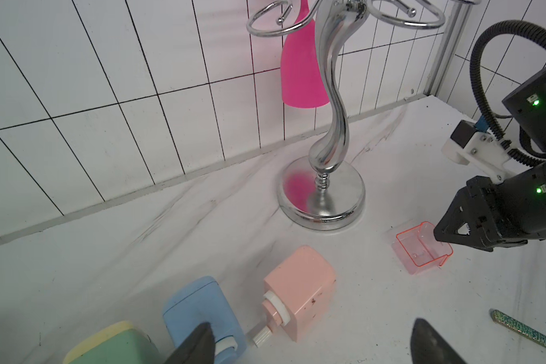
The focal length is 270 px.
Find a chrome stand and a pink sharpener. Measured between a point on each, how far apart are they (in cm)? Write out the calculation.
Chrome stand: at (322, 193), depth ≈ 42.7 cm
Pink sharpener: at (300, 283), depth ≈ 26.6 cm
Difference in the image plane ≈ 8.2 cm
Depth difference = 42.7 − 26.6 = 16.1 cm
Total distance = √(difference in the image plane² + depth difference²) = √(8.2² + 16.1²) = 18.1 cm
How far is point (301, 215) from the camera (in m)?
0.401
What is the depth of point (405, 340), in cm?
30.9
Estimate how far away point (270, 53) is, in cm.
45.2
